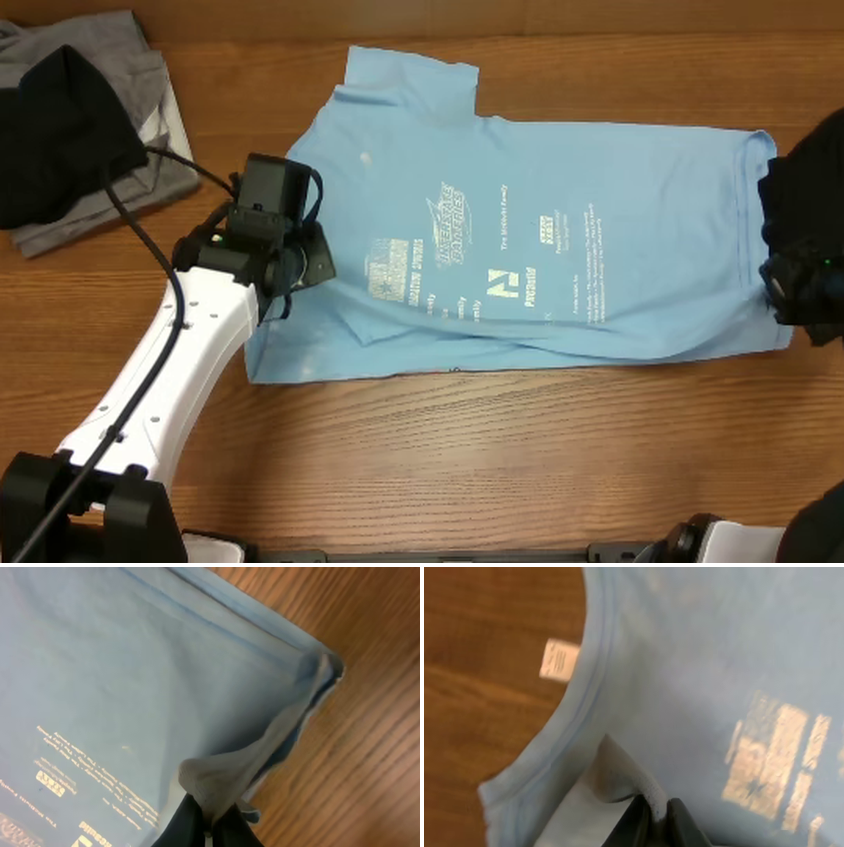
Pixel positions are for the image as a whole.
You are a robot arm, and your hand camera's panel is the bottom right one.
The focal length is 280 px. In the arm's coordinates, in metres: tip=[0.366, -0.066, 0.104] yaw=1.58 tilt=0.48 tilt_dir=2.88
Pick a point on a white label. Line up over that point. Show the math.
White label: at (557, 659)
Going straight down, the gripper lands at: (637, 758)
Gap right in the picture ≈ -0.059 m
Gap up in the picture ≈ 0.073 m
Picture right, in the arm's axes = (cos(yaw), sin(yaw)) = (cos(1.58), sin(1.58)) = (-0.009, 1.000)
Picture up, in the arm's axes = (-sin(yaw), cos(yaw)) = (-1.000, -0.009)
Move = gap right × picture right + gap up × picture up = -0.059 × (-0.009, 1.000) + 0.073 × (-1.000, -0.009) = (-0.072, -0.060) m
Goal = tip + move = (0.366, -0.066) + (-0.072, -0.060) = (0.294, -0.126) m
Distance to move = √((-0.072)² + (-0.060)²) = 0.094 m
Already lined up (within 0.02 m)? 0.094 ≥ 0.02, so no
